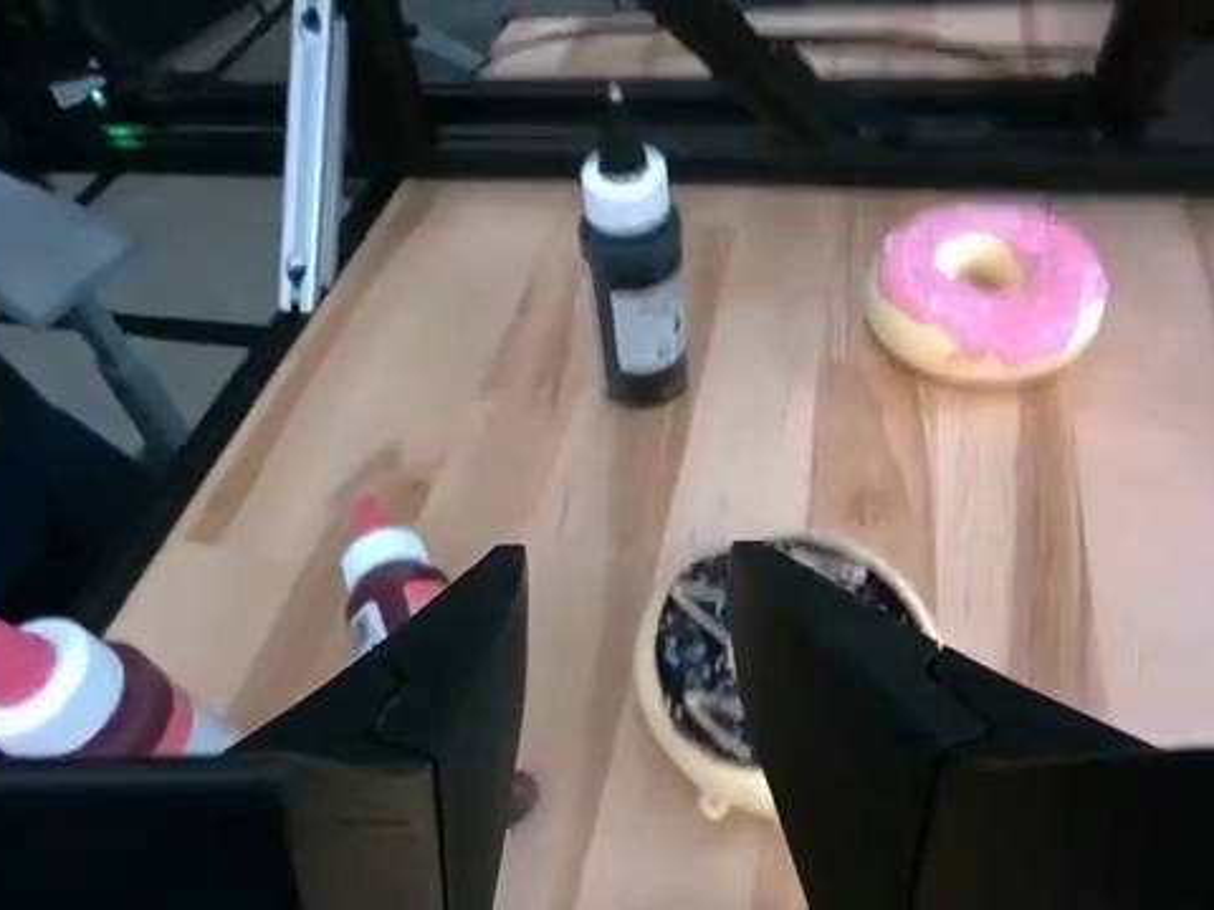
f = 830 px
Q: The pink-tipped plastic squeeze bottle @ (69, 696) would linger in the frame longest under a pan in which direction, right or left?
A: Left
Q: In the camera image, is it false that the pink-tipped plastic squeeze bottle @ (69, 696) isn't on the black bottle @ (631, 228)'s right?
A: No
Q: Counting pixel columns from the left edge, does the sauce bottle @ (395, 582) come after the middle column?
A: No
